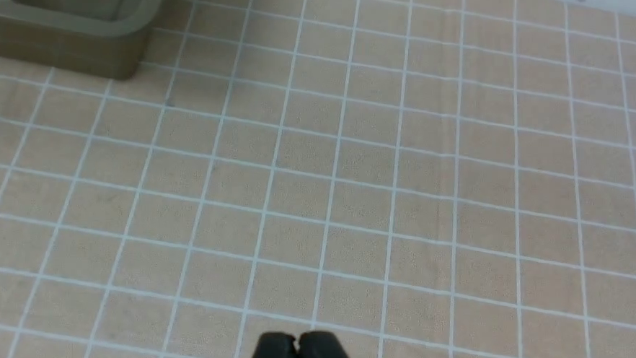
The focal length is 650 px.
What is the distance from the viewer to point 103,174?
486mm

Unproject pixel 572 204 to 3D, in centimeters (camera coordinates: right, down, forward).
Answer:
(19.9, 2.1, 52.8)

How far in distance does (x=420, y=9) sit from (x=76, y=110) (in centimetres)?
31.9

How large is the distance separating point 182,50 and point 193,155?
0.106m

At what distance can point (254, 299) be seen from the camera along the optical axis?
0.452 meters

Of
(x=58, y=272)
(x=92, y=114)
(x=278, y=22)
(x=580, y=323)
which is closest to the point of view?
(x=58, y=272)

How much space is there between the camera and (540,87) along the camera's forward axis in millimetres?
586

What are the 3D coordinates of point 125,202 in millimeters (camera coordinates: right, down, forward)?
(-143, 17, 477)

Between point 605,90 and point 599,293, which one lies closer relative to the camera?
point 599,293

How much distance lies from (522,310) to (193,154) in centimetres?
26.9

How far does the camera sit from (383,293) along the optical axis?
1.534 feet

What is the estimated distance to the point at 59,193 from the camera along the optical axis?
47.3cm

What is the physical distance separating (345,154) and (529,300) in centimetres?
17.4

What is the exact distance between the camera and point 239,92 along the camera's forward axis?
0.542 meters

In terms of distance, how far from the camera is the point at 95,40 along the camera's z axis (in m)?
0.445

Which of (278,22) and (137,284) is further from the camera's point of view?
(278,22)

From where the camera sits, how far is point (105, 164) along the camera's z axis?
0.491 m

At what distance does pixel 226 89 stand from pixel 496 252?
0.818 ft

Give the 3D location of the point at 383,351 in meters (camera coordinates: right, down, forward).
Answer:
(0.045, 0.118, 0.446)

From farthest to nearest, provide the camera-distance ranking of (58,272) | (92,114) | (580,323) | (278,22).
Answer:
(278,22) → (92,114) → (580,323) → (58,272)

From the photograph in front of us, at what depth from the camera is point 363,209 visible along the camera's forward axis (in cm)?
50.0

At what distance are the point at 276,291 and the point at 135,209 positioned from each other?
0.396 feet

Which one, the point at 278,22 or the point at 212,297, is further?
the point at 278,22
